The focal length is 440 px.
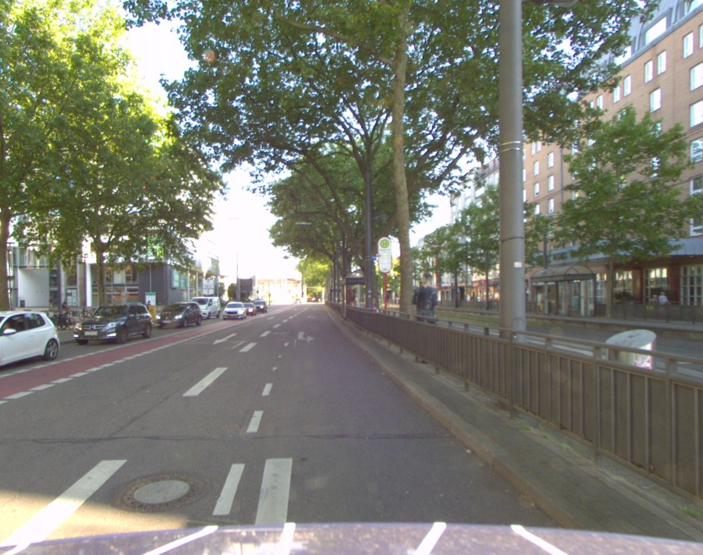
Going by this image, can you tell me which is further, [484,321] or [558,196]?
[558,196]

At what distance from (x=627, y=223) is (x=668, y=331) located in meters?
8.90

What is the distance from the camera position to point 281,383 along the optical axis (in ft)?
28.1

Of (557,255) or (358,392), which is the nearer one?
(358,392)

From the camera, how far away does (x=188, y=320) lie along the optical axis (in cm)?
2648

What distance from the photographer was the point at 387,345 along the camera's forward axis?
12.1 m

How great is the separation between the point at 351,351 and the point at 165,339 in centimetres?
1011

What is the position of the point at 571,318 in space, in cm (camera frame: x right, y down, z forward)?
(1241, 249, 2777)

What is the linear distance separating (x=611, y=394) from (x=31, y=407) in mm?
7947

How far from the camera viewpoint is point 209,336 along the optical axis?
19.7 m

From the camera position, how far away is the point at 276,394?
7.57 meters

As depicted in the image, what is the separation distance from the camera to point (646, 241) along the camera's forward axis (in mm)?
26323

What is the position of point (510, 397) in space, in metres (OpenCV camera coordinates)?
(1.71, 1.35, 5.17)

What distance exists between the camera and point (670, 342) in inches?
679

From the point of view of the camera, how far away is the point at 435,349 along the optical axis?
25.8 feet

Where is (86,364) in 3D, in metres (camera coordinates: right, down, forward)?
(-7.54, 2.44, 11.43)

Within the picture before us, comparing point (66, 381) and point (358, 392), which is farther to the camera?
point (66, 381)

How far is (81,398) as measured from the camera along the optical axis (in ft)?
23.8

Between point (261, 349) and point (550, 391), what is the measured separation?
11.4 meters

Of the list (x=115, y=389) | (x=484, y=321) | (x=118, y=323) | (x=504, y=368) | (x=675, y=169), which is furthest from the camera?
(x=484, y=321)

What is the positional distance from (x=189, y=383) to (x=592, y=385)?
7.25m

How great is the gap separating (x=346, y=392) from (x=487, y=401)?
8.98 feet

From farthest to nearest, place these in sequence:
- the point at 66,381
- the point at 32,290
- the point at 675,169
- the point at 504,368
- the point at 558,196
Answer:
the point at 32,290 → the point at 558,196 → the point at 675,169 → the point at 66,381 → the point at 504,368
